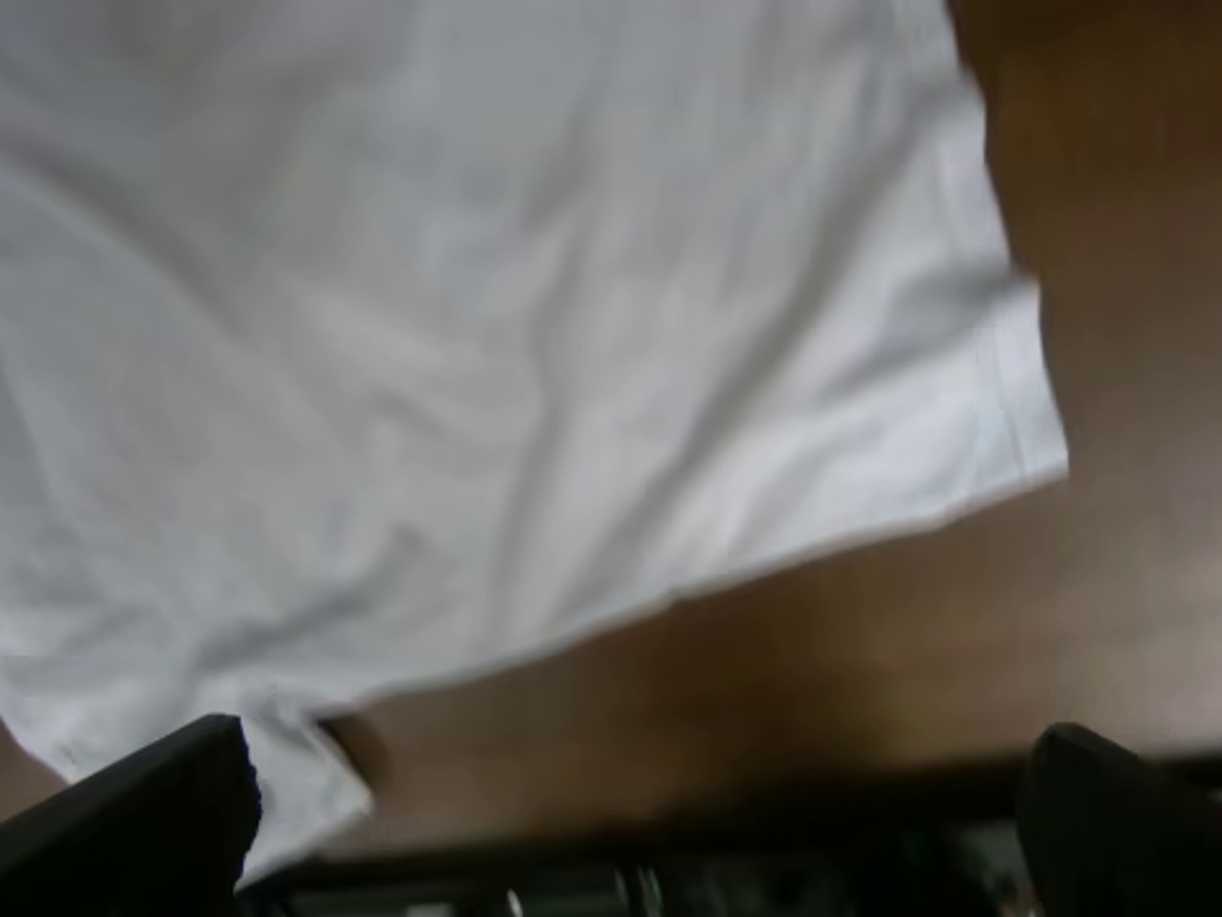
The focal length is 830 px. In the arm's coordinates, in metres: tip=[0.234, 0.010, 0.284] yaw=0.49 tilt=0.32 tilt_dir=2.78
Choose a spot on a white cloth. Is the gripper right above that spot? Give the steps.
White cloth: at (416, 324)
Where the gripper would land: (781, 418)
Offset right in the picture ≈ -0.176 m
Offset up in the picture ≈ 0.040 m
Picture right, in the arm's axes = (cos(yaw), sin(yaw)) = (cos(0.49), sin(0.49)) = (0.882, 0.471)
Picture up, in the arm's axes = (-sin(yaw), cos(yaw)) = (-0.471, 0.882)
Move = offset right × picture right + offset up × picture up = -0.176 × (0.882, 0.471) + 0.040 × (-0.471, 0.882) = (-0.174, -0.048) m
New position = tip + move = (0.234, 0.010) + (-0.174, -0.048) = (0.060, -0.038) m
Length of the move = √((-0.174)² + (-0.048)²) = 0.180 m
Lined up (within 0.02 m)? 0.180 ≥ 0.02, so no
